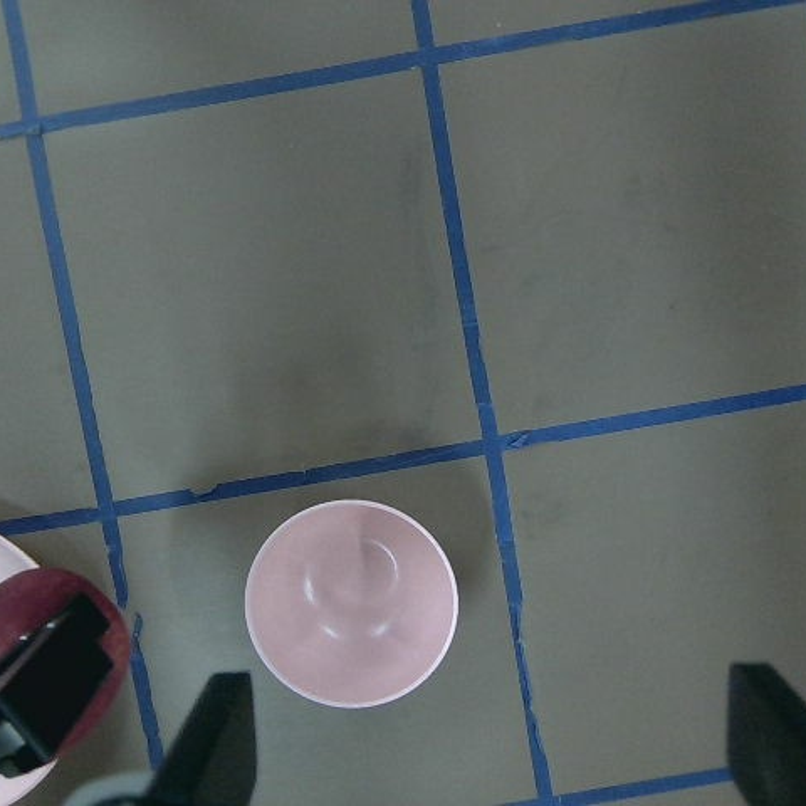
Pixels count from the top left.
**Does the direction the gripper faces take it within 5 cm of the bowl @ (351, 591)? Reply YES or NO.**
NO.

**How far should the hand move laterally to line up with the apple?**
About 18.6 cm to the left, I think.

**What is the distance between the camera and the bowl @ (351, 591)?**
It's about 49.3 cm away.

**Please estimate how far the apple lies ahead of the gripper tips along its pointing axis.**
16.6 cm.

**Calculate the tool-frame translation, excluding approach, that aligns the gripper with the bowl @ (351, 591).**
It's 6.3 cm to the left and 9.4 cm down in the gripper's frame.

